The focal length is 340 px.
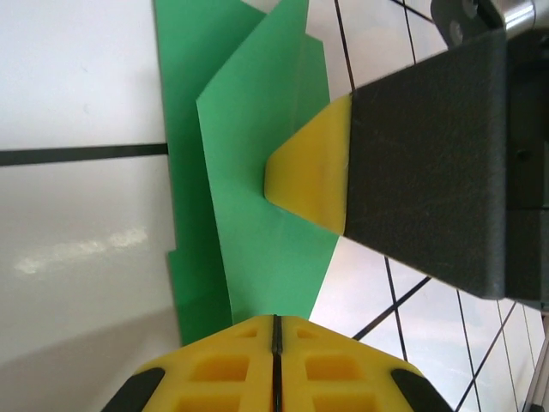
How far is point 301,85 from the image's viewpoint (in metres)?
0.16

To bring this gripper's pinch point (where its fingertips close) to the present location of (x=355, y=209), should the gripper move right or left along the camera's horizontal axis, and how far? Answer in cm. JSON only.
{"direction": "right", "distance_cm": 2.0}

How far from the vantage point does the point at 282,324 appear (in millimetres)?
83

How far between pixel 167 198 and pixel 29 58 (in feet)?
0.17

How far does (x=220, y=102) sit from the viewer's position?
0.347 ft

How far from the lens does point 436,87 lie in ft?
0.26

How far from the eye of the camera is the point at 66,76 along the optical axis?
92mm

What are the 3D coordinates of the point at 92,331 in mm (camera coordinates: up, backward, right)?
(-33, -89, -48)

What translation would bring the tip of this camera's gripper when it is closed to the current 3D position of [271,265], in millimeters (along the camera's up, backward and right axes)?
(13, -29, -2)

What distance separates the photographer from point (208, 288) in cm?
11.4

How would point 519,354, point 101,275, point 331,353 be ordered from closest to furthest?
point 331,353 → point 101,275 → point 519,354

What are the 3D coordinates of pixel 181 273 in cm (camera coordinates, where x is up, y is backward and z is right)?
(-2.1, -10.8, -2.9)

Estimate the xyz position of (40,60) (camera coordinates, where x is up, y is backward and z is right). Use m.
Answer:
(0.039, -0.088, -0.061)

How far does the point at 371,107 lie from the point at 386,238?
0.03m

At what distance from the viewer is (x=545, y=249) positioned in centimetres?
7.6

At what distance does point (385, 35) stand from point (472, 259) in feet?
0.68

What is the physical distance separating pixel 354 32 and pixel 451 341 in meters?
0.23

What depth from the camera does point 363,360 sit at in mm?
67

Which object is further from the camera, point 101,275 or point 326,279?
point 326,279

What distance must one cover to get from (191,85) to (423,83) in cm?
7.6

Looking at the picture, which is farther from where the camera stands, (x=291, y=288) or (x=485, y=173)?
(x=291, y=288)

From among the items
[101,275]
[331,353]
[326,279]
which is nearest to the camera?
[331,353]

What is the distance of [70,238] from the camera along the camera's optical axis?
8.8 cm

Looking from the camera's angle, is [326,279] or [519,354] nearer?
[326,279]

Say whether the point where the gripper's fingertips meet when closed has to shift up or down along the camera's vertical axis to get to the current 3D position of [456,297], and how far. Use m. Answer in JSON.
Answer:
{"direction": "down", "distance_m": 0.037}

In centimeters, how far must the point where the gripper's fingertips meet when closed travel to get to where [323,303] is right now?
6.6

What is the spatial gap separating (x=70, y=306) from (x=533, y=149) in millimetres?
120
